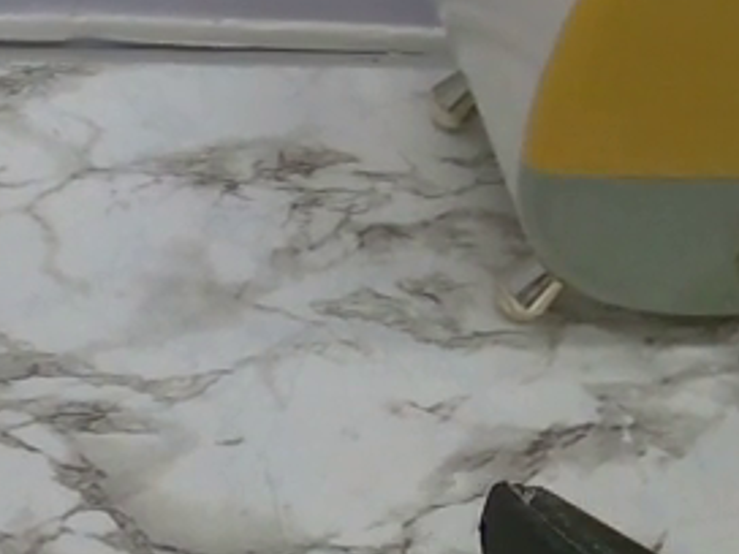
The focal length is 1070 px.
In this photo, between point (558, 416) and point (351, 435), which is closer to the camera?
point (351, 435)

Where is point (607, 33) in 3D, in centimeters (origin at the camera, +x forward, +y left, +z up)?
(34.7, -7.2, 7.4)

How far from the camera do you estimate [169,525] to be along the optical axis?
0.365 m

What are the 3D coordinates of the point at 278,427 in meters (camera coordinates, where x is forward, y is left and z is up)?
(0.404, 0.035, -0.058)

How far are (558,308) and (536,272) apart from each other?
0.030 m

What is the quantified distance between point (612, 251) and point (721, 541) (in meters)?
0.117

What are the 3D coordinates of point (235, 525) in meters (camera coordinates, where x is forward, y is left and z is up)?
(0.371, 0.048, -0.088)

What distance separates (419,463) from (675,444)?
108 mm

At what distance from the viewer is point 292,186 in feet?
1.637

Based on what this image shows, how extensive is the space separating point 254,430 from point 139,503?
0.178 feet

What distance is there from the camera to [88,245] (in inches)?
17.62

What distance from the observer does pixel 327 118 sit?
537mm

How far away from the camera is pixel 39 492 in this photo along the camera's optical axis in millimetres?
362

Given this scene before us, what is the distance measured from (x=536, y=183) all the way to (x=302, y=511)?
143mm

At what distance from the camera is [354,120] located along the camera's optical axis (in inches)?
21.31

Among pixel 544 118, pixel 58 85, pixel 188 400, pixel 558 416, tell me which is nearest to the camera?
pixel 544 118

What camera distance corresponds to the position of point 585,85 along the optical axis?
1.182ft

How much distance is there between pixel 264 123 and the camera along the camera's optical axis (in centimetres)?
52.6

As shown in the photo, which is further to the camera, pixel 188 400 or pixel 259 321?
pixel 259 321

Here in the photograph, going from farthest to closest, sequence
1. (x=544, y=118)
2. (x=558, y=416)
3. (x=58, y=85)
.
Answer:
(x=58, y=85)
(x=558, y=416)
(x=544, y=118)

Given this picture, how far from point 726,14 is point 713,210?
0.086m

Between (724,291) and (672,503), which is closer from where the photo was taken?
(672,503)

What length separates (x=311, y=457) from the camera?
39.8 cm
